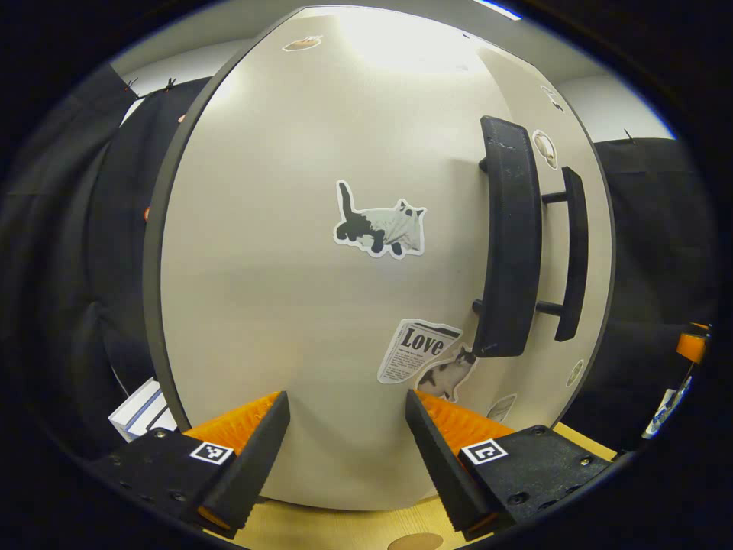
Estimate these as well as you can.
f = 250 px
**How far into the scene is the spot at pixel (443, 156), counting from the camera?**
~13.7 centimeters.

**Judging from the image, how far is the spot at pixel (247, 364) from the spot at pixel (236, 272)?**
~7.0 centimeters.

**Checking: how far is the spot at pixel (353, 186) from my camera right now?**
~13.6 centimeters.

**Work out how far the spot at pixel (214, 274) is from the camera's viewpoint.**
~13.3 centimeters.

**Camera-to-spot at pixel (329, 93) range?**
~13.0 centimeters.

